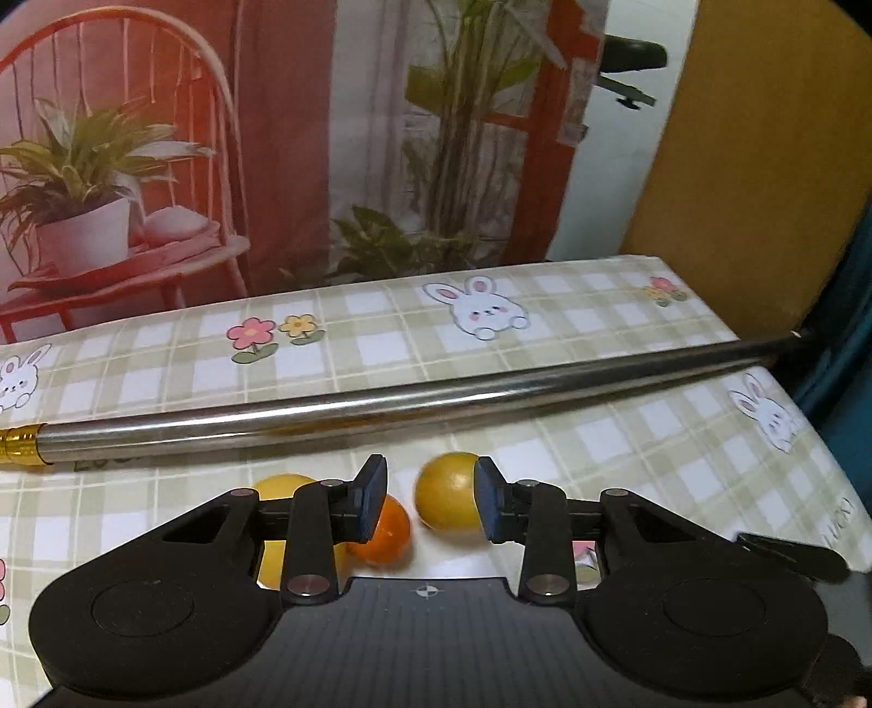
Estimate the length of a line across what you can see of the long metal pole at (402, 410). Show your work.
Actual size ≈ 2.5 cm
Edge pixels: (399, 385), (404, 426)
Size in pixels = √((404 - 399)² + (426 - 385)²) = 41 px
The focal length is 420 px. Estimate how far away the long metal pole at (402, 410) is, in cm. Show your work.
Depth = focal length × actual size / size in pixels = 420 × 2.5 / 41 = 25.6 cm
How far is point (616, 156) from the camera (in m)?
0.77
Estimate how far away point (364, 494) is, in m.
0.11
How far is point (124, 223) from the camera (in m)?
0.37
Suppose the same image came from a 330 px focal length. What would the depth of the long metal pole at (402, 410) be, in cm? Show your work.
Depth = focal length × actual size / size in pixels = 330 × 2.5 / 41 = 20.1 cm
